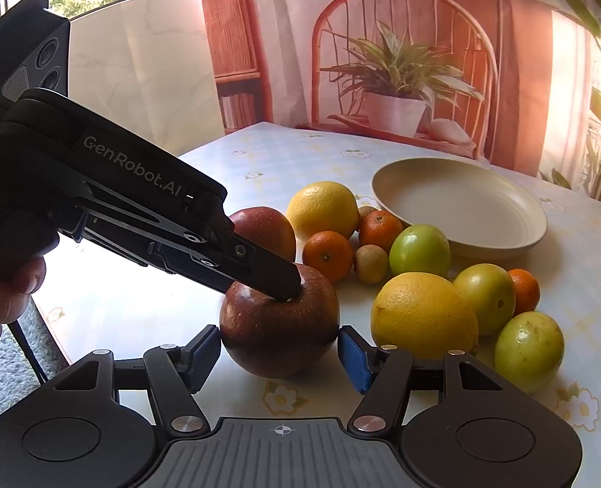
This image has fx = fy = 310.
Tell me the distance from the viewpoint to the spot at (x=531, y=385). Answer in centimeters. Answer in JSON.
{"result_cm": 12.2}

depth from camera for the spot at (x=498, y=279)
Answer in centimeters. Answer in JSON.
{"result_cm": 16.0}

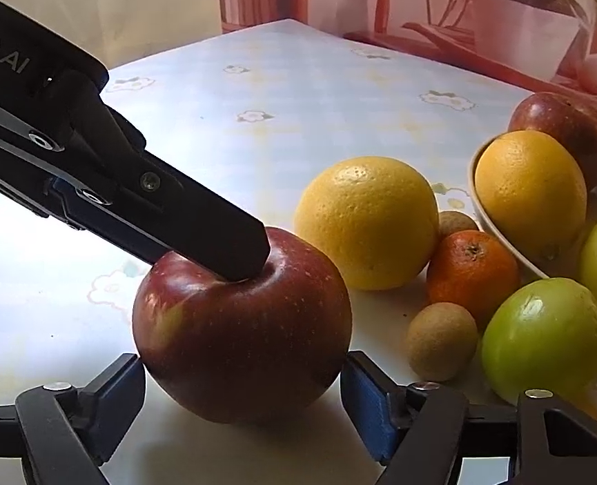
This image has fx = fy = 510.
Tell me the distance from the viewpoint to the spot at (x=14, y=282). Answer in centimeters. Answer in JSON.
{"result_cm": 22.6}

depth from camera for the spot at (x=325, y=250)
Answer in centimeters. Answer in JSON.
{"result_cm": 20.5}

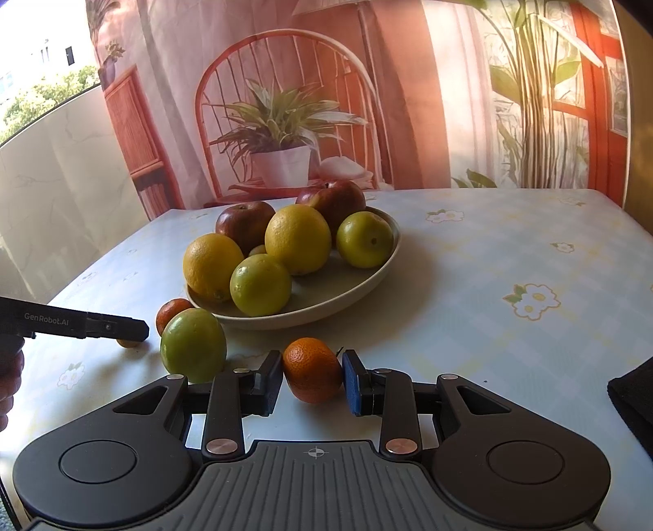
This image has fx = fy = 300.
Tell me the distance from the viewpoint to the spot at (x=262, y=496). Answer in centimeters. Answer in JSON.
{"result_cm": 4.4}

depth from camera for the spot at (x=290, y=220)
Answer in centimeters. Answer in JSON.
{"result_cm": 24.4}

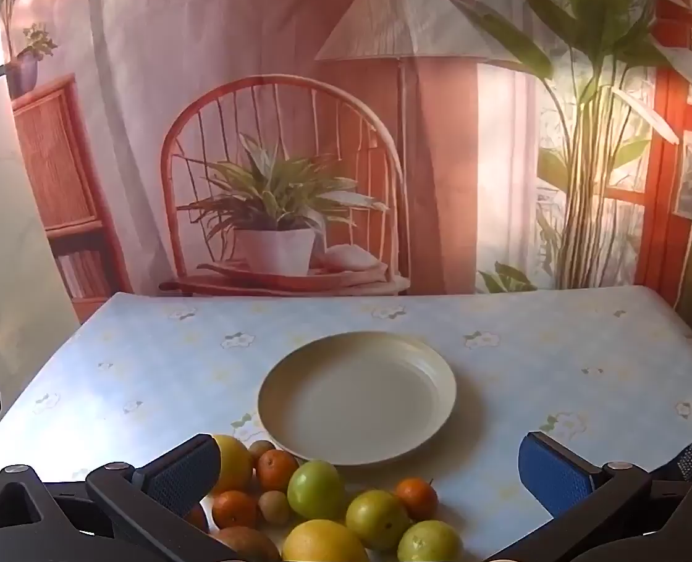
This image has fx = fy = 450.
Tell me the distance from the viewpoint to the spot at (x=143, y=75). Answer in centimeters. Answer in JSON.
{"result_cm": 65.2}

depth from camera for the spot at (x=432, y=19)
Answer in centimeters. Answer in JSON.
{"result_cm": 56.0}

